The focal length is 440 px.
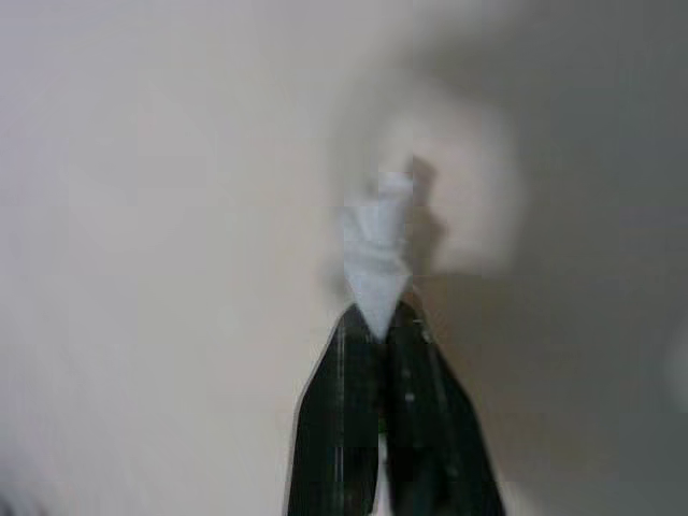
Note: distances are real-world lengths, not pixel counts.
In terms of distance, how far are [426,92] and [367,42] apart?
1.9cm

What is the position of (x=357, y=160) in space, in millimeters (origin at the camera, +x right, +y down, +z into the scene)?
(3, -24, 112)

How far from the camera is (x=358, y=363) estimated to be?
7.4 centimetres

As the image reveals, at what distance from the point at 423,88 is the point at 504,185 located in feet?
0.091

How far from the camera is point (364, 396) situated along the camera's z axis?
0.070 m

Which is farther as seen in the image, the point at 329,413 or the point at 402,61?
the point at 402,61

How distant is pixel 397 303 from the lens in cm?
8.7

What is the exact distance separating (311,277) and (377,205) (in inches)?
1.71

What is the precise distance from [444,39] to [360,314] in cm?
5.9

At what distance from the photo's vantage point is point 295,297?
5.84 inches

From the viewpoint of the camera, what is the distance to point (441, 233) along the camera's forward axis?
0.338 feet

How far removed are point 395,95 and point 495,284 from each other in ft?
0.161

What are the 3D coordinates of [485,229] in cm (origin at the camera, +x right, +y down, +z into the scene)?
(3.1, -0.6, 9.7)

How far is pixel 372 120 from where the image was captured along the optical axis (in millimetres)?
107

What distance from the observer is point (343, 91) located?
0.109 metres

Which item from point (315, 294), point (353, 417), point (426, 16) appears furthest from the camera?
point (315, 294)

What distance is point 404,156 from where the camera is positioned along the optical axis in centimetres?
10.4

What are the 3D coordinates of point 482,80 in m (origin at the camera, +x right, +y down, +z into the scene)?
(0.028, -0.036, 0.089)

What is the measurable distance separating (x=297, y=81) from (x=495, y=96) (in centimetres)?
5.4

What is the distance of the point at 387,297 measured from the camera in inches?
3.44

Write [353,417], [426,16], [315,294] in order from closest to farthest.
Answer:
[353,417]
[426,16]
[315,294]

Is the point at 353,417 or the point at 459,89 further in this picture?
the point at 459,89

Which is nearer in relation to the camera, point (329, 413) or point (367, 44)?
point (329, 413)
